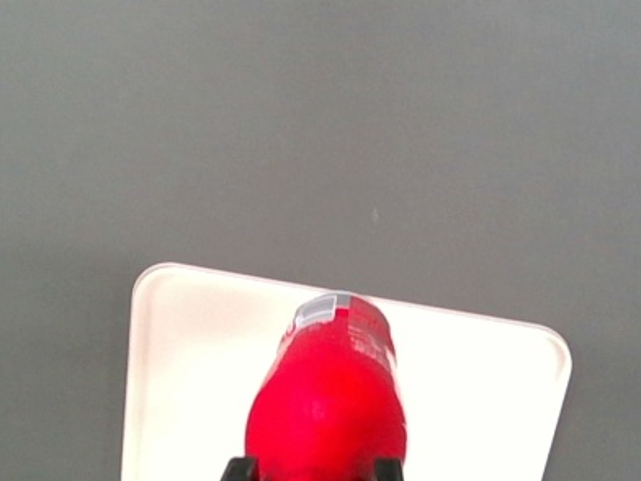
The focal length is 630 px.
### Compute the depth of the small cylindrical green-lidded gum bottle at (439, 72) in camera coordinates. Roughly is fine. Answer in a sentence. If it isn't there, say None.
None

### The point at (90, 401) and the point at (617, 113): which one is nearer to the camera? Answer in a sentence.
Depth-wise, of the point at (90, 401) and the point at (617, 113), the nearer is the point at (617, 113).

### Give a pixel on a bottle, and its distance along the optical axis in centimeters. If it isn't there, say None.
(326, 408), 16 cm

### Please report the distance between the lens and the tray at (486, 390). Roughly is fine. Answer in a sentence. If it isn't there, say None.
In this image, the depth of the tray at (486, 390) is roughly 46 cm.

